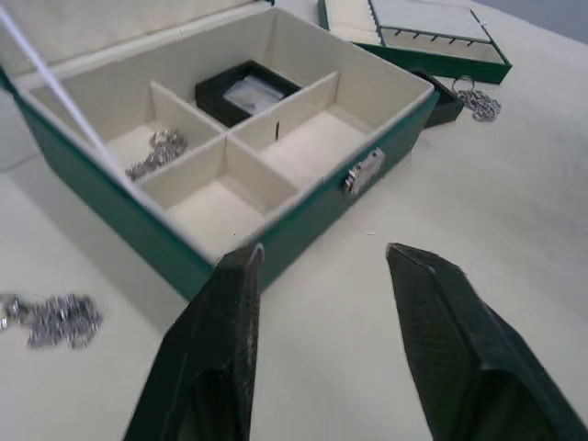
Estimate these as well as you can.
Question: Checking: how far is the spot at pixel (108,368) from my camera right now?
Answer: The camera sees the spot at pixel (108,368) at a depth of 17.1 centimetres.

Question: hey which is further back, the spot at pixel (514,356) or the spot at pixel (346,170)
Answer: Of the spot at pixel (514,356) and the spot at pixel (346,170), the camera is farther from the spot at pixel (346,170).

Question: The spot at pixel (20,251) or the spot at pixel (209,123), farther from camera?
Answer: Out of the spot at pixel (20,251) and the spot at pixel (209,123), the one further from the camera is the spot at pixel (209,123).

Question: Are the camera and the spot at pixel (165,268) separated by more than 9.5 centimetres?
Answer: yep

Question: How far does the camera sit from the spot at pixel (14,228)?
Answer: The depth of the spot at pixel (14,228) is 20.9 centimetres.

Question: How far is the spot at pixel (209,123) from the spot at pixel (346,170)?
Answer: The segment joining the spot at pixel (209,123) and the spot at pixel (346,170) has a length of 10.0 centimetres.

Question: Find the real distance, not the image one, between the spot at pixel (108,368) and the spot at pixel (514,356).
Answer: The 3D distance between the spot at pixel (108,368) and the spot at pixel (514,356) comes to 17.6 centimetres.

